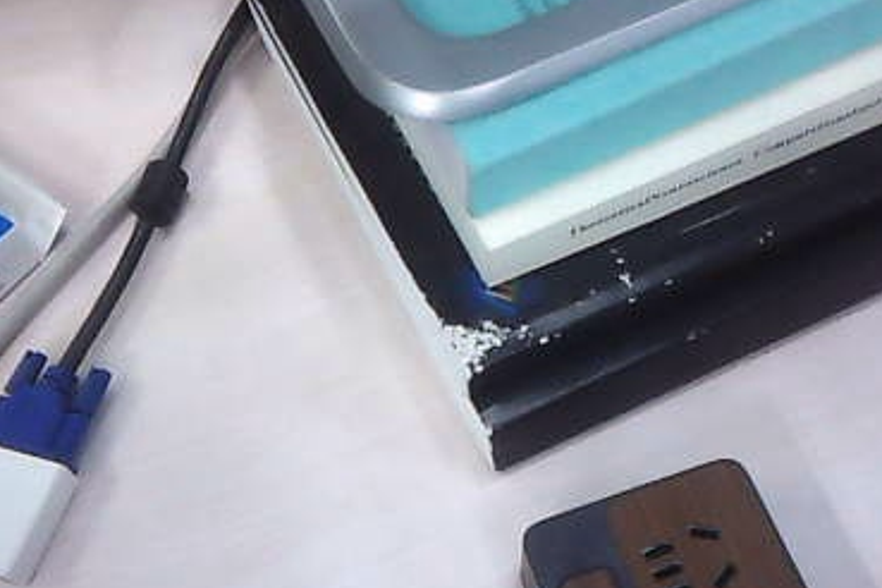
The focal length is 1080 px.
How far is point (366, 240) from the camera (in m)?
0.400
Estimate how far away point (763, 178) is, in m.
0.343
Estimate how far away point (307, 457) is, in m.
0.362
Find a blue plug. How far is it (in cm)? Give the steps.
Pixel: (41, 412)
Endpoints: (24, 452), (53, 366)
Span in pixels = sqrt((53 - 24)**2 + (452 - 366)**2) = 91 px
True span ~ 3.1 cm
Distance = focal length * true span / span in pixels = 1080 * 3.1 / 91 = 36.8 cm
